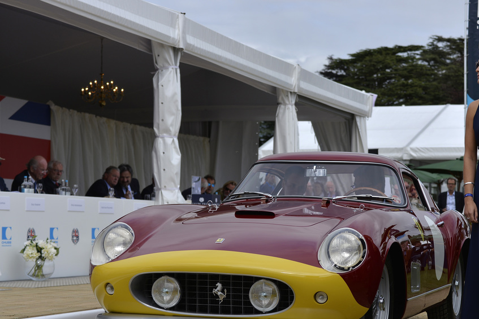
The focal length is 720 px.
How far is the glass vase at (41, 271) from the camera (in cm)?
838.3
